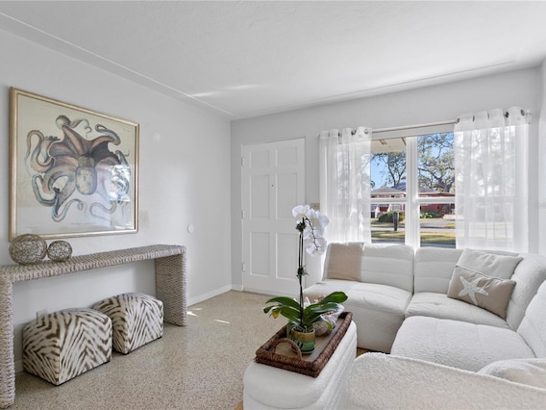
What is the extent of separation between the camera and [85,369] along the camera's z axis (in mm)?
2177

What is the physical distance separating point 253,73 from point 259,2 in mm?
1046

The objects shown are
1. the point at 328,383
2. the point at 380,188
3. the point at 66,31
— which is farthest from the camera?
the point at 380,188

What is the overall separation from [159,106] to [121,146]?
28.9 inches

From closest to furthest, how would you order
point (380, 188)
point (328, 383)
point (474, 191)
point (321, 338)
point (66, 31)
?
point (328, 383), point (321, 338), point (66, 31), point (474, 191), point (380, 188)

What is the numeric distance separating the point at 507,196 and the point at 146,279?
3.74 meters

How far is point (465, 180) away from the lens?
3.12m

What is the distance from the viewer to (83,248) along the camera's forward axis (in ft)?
8.64

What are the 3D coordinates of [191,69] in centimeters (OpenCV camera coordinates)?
(-78, -130, 284)

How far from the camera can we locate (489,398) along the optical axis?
0.67 metres

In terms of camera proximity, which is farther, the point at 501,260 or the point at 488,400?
the point at 501,260

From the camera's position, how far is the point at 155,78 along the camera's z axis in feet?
9.89

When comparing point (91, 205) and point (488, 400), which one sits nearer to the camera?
point (488, 400)

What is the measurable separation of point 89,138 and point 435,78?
3.46 meters

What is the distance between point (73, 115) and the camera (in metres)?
2.57

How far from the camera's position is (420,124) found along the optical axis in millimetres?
3399

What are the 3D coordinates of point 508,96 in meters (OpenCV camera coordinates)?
(2.29, -1.05, 3.01)

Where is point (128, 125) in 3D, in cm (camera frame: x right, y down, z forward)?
(-151, -83, 305)

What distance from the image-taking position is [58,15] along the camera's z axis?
6.52ft

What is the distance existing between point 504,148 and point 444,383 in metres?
3.04

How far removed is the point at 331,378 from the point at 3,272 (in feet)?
6.85

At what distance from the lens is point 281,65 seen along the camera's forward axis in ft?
9.20

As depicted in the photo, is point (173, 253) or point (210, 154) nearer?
point (173, 253)
